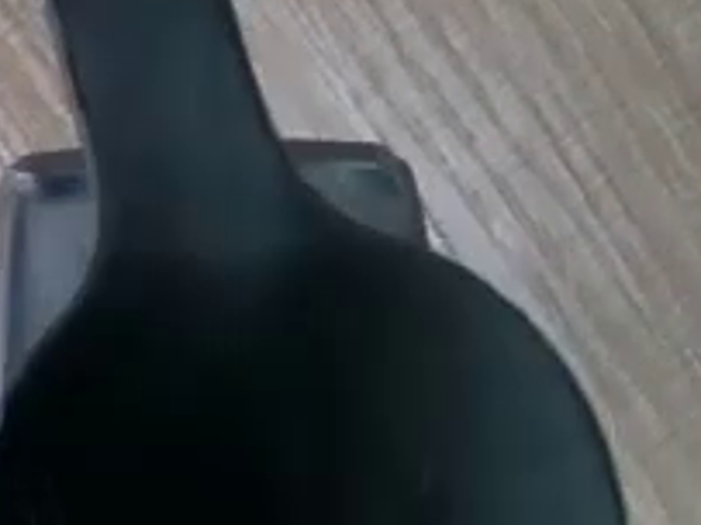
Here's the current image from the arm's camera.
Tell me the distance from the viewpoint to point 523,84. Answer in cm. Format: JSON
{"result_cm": 19.7}
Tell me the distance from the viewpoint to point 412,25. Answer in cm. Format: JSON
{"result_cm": 19.3}
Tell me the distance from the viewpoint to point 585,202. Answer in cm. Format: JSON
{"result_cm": 19.9}
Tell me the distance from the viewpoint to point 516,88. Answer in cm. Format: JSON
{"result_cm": 19.6}
